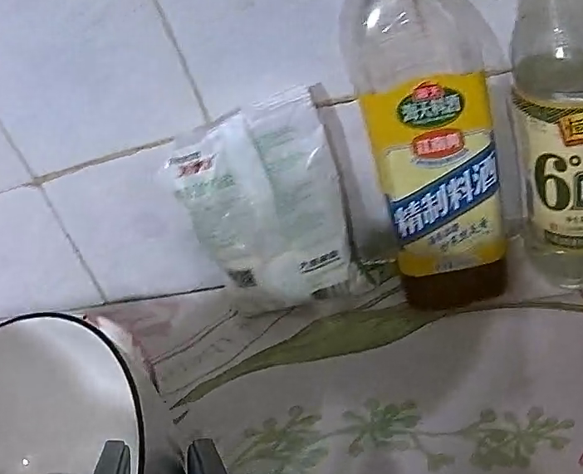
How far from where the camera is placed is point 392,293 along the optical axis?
17.22 inches

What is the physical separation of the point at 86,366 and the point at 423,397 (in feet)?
0.80

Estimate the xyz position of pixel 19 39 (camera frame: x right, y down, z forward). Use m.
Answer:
(-0.179, -0.142, 0.383)

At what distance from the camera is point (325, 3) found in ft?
1.19

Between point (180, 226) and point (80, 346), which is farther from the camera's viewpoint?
point (180, 226)

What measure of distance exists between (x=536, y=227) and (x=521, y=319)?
0.06 metres

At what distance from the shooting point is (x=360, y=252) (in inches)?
17.77

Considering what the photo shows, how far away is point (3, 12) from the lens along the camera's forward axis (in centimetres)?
37.0

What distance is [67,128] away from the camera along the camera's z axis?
42.7 cm

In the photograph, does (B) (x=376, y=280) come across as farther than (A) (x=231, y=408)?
Yes

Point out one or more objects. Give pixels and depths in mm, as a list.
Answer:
- counter (453, 407): 351 mm

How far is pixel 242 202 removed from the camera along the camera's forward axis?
407 millimetres

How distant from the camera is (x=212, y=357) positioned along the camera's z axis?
17.16 inches

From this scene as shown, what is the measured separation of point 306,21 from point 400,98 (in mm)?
86

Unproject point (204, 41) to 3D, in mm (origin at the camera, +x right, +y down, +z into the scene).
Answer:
(-51, -126, 383)

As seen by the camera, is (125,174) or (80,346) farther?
(125,174)

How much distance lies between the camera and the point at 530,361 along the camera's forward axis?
36.0 cm

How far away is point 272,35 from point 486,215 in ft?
0.56
